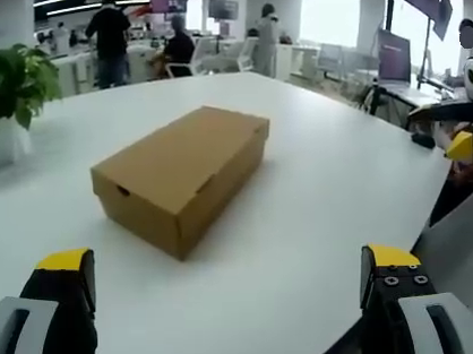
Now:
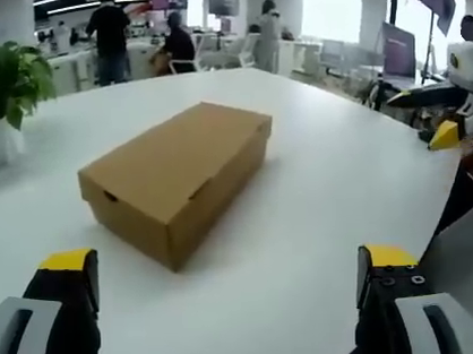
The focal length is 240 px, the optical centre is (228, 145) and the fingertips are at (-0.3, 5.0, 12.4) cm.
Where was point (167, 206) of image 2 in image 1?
[176, 199]
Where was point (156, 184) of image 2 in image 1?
[165, 180]
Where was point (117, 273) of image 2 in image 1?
[124, 264]
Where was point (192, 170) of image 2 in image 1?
[196, 167]
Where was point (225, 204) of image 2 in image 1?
[223, 204]
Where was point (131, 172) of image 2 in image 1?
[141, 169]
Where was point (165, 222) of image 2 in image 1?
[175, 212]
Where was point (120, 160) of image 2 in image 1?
[129, 158]
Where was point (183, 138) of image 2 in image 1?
[186, 139]
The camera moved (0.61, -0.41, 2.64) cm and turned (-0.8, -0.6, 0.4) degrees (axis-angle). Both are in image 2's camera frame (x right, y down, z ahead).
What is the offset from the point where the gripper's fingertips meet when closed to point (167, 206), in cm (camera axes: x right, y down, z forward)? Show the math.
Same point in image 1: (176, 199)
Lens distortion: small
Corrected for the turn = (176, 199) rotated by (0.8, 0.6, -0.4) degrees = (179, 196)
Disparity in x = 179 - 167 = 12 px
Pixels from centre = 179 - 228 = -49 px
Depth = (focal length · move right - pixels from centre · move ahead) / disparity = (240 · 0.61 - (-49) · 2.64) / 12 = (146.4 - (-129.36)) / 12 = 275.76 / 12 = 23.0 cm
Right of the camera ≈ -6.0 cm
Down from the camera ≈ 6.2 cm
From the fingertips = (right, down, depth) - fingertips = (-6.0, 6.2, 23.0) - (-0.3, 5.0, 12.4) = (-5.7, 1.2, 10.6) cm
Between the fingers? no
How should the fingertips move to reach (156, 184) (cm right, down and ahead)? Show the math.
Same point in image 1: (165, 180)
Lens distortion: too large to triangulate
Depth by eye ≈ 25.2 cm
Right of the camera ≈ -7.8 cm
Down from the camera ≈ 4.4 cm
From the fingertips = (right, down, depth) - fingertips = (-7.8, 4.4, 25.2) - (-0.3, 5.0, 12.4) = (-7.5, -0.6, 12.8) cm
Between the fingers? no
